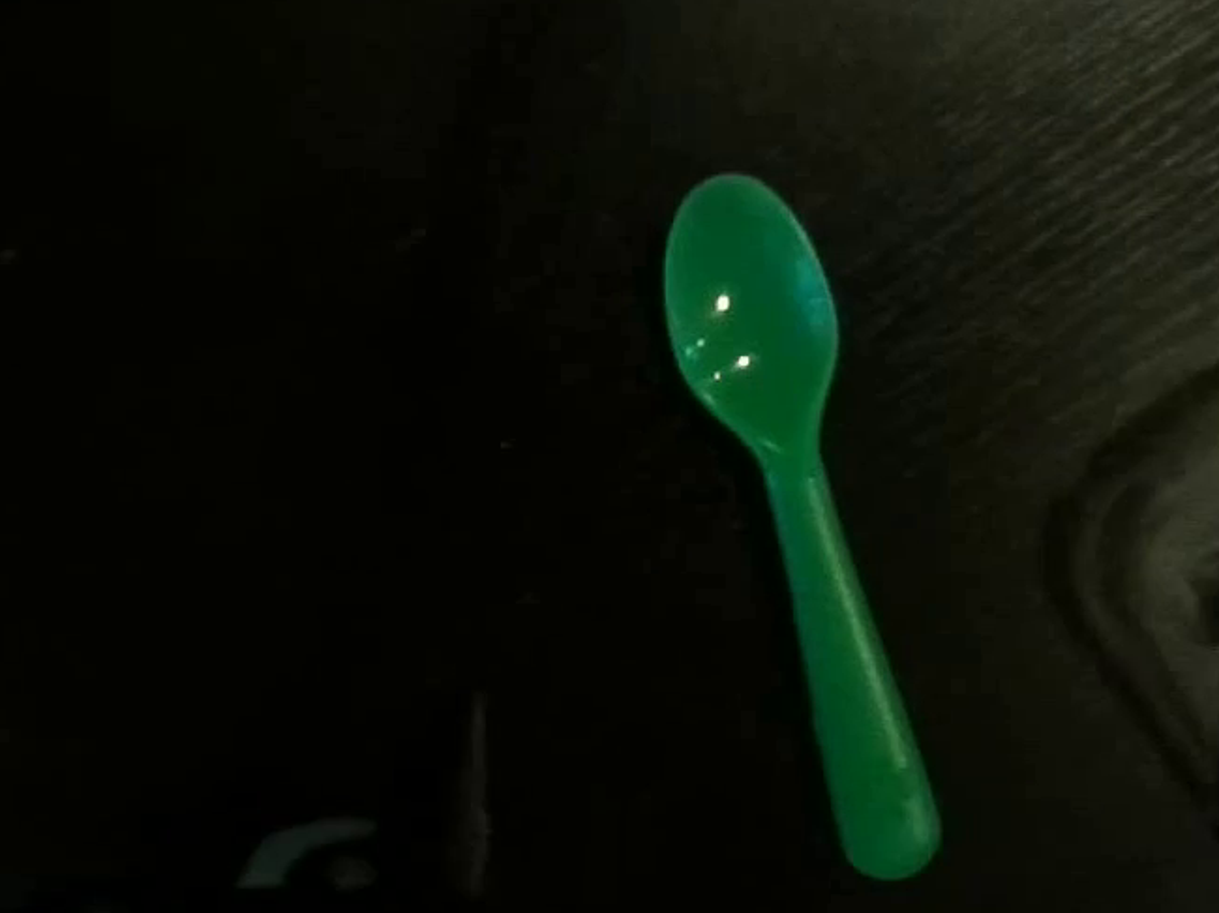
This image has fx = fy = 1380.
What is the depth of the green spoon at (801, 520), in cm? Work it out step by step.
Real span ≈ 15.8 cm
Endpoints: (715, 177), (891, 879)
Span in the image = sqrt((891 - 715)^2 + (879 - 177)^2) = 724 px
Depth = focal length * real span / span in the image = 1380 * 15.8 / 724 = 30.1 cm
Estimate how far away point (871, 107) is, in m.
0.273
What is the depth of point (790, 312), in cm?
28.1
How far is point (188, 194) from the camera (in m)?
0.279
